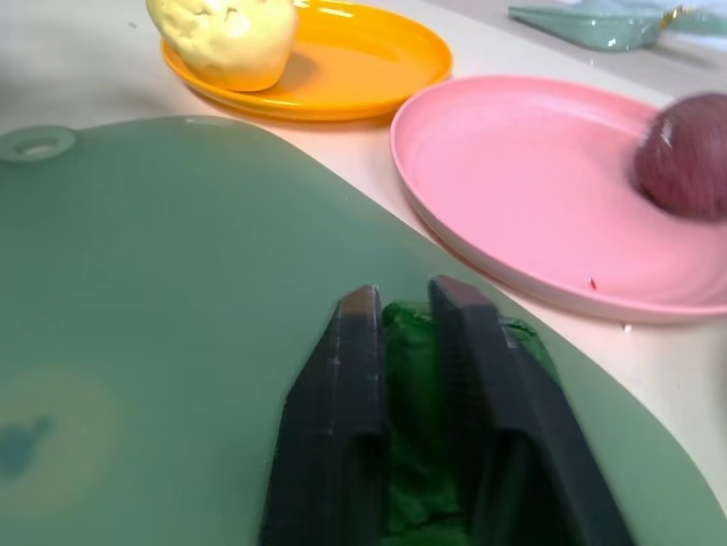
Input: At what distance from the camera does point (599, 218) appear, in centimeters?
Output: ~22.4 cm.
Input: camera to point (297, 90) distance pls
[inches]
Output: ~11.5 in.
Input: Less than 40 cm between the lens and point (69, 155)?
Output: Yes.
